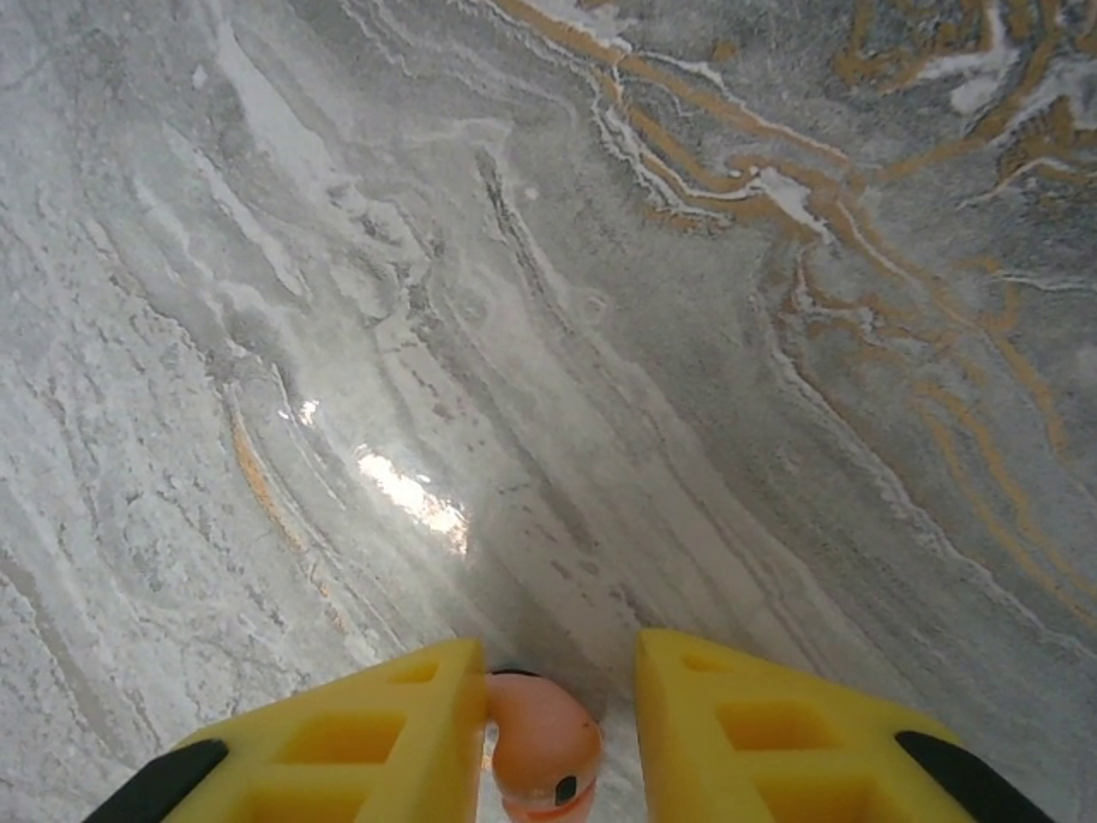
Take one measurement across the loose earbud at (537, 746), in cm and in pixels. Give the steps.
True size ≈ 1.5 cm
Edge pixels: (494, 746), (602, 746)
Size in pixels = 602 − 494 = 108 px
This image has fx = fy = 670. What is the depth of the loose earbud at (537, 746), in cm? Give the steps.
Depth = focal length × true size ÷ size in pixels = 670 × 1.5 ÷ 108 = 9.3 cm
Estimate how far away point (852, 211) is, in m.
0.08
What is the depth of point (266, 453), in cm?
10.4
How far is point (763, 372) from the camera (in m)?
0.08
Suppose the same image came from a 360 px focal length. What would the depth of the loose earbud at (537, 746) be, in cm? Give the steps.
Depth = focal length × true size ÷ size in pixels = 360 × 1.5 ÷ 108 = 5.0 cm
